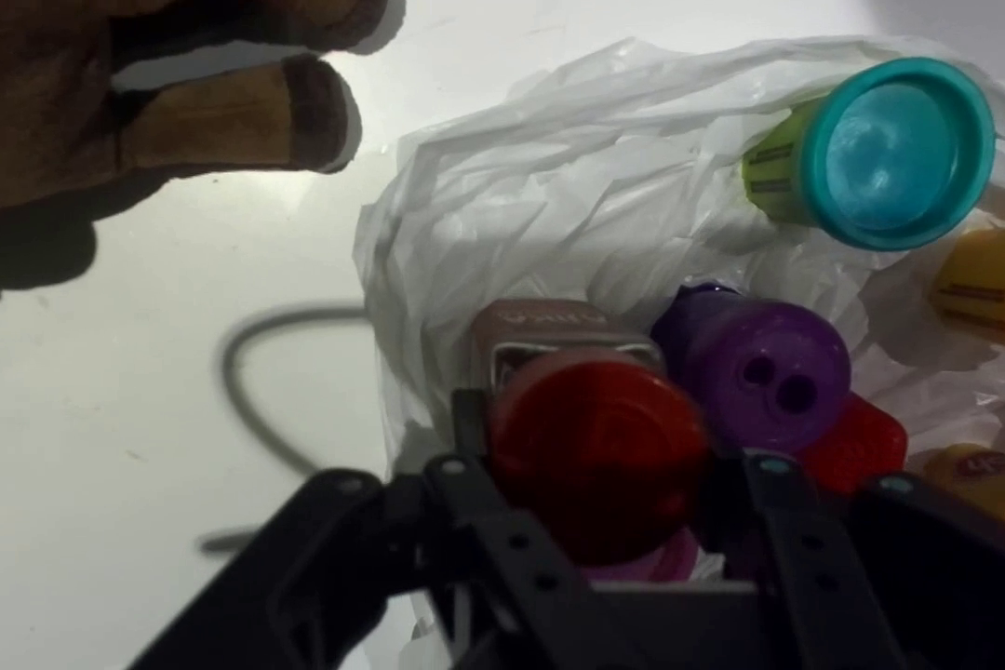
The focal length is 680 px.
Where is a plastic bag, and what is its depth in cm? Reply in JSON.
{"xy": [448, 251], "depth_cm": 19.5}
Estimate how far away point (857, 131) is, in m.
0.187
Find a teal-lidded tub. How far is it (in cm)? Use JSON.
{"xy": [898, 154], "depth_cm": 18.9}
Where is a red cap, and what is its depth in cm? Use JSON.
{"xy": [613, 483], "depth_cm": 13.7}
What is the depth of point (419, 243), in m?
0.193
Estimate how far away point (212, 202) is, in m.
0.231
